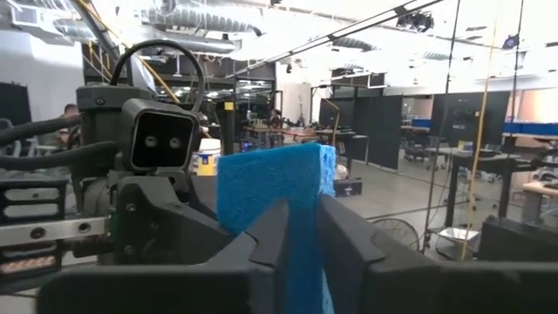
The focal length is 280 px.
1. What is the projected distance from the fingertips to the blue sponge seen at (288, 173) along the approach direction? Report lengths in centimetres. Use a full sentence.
Projected onto the approach axis, the distance from the fingertips to the blue sponge seen at (288, 173) comes to 1.3 centimetres.
